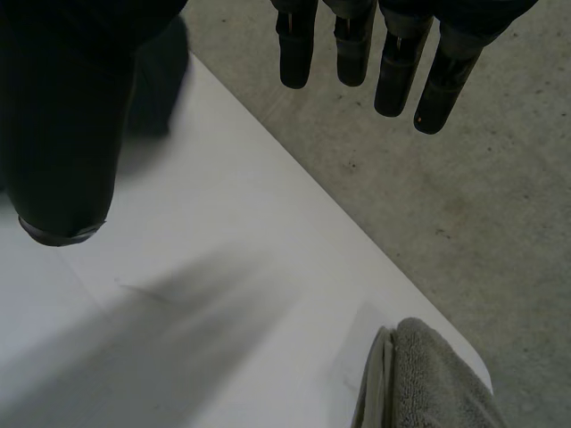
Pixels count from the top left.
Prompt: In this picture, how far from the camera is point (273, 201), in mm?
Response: around 523 mm

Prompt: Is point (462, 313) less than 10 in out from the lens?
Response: no

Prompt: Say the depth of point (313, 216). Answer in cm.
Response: around 58.6 cm

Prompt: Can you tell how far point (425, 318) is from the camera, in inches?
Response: around 23.3 in

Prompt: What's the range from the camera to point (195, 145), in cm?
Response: around 48.1 cm

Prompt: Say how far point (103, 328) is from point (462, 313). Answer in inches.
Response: around 25.1 in

